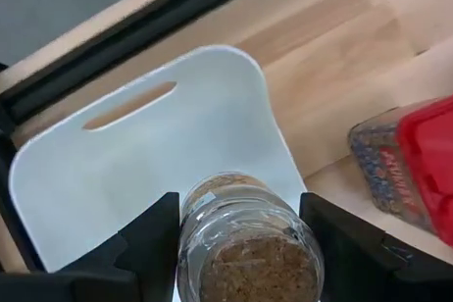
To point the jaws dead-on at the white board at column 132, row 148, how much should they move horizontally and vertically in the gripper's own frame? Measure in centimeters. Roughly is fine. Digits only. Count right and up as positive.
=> (-7, -2)
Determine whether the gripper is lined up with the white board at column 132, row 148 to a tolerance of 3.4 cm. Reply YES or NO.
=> NO
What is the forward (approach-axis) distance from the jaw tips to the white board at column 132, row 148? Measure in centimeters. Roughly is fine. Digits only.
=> 12
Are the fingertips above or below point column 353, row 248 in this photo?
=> above
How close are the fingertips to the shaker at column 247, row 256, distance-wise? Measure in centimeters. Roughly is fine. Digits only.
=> 4
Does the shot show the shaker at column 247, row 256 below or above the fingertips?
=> below
